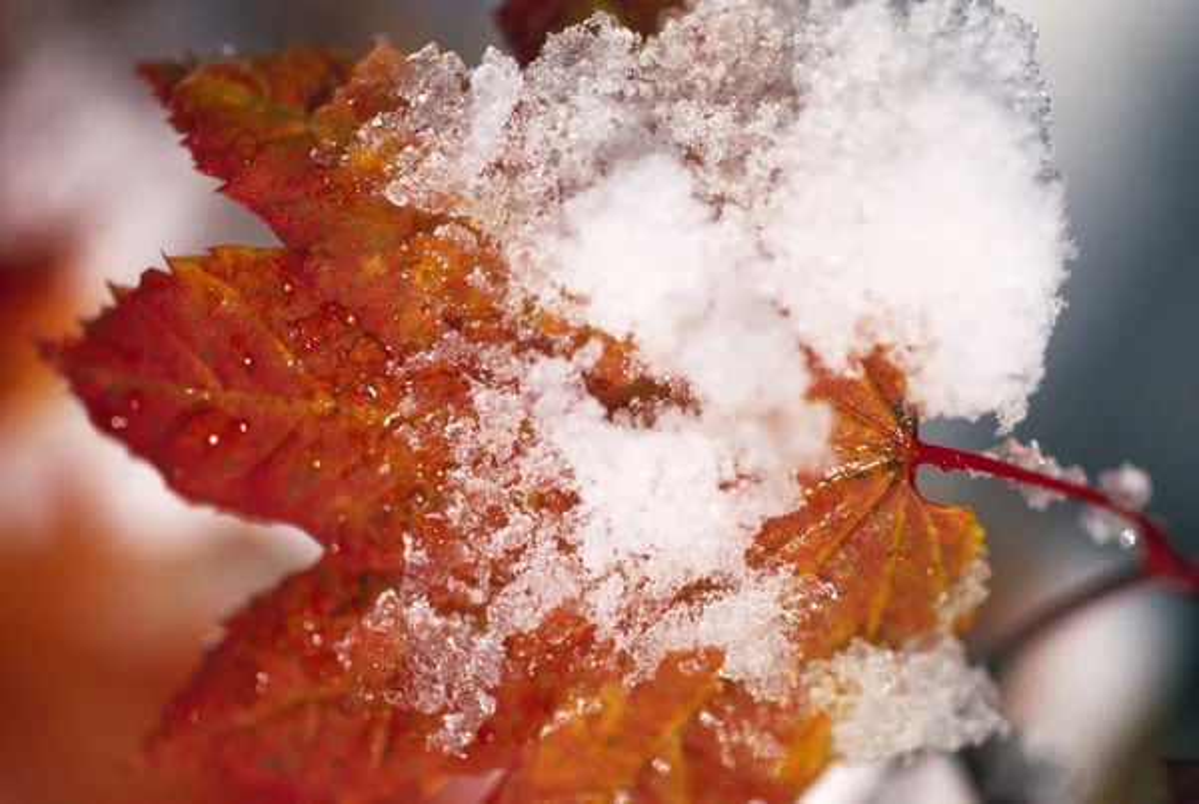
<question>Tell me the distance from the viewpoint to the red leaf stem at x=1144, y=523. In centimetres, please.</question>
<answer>Looks like 6.5 cm.</answer>
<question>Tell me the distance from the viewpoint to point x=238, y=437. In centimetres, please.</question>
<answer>Looks like 6.8 cm.</answer>
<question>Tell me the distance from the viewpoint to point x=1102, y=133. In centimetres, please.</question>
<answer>Looks like 8.2 cm.</answer>
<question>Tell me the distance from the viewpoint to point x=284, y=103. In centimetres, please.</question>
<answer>Looks like 6.6 cm.</answer>
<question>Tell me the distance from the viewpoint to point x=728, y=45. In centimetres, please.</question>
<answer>Looks like 6.7 cm.</answer>
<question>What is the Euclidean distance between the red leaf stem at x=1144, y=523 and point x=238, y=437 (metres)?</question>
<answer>roughly 0.063 m</answer>
